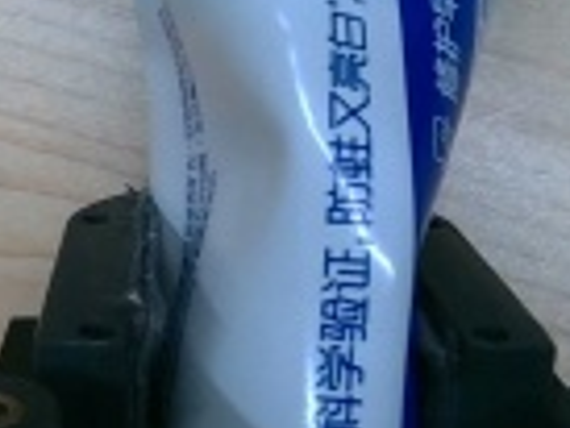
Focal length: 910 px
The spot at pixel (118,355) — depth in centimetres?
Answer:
7.4 cm
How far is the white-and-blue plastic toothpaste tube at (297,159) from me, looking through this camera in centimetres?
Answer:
7.3 cm
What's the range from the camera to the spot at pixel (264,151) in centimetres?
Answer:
7.3 cm
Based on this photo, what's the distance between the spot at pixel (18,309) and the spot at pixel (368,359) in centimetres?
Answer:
5.7 cm
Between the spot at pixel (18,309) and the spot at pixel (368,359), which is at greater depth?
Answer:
the spot at pixel (18,309)
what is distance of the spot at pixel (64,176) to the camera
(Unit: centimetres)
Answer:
11.7 cm
